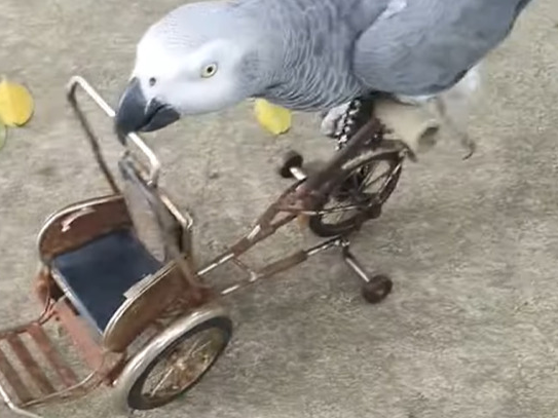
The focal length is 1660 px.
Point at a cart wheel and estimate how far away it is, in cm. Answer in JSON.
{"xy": [174, 359], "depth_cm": 73.8}
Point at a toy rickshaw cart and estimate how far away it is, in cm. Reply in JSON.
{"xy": [160, 277], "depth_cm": 70.2}
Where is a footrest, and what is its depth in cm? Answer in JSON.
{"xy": [37, 362], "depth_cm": 76.5}
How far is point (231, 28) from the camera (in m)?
0.640
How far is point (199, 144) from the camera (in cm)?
85.4
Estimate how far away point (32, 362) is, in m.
0.748
